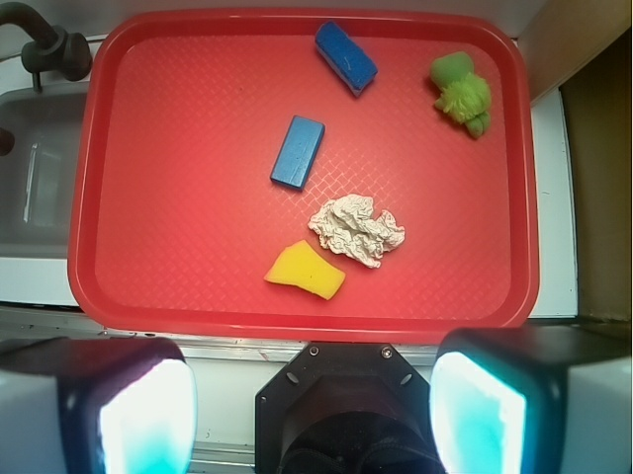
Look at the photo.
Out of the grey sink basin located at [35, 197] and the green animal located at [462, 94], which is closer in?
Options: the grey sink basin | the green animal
the green animal

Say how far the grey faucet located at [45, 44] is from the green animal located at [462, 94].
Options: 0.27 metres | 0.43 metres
0.43 metres

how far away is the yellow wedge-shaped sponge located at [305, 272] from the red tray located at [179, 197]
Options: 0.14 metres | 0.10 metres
0.14 metres

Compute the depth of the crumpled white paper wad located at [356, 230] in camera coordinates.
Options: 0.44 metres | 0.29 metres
0.29 metres

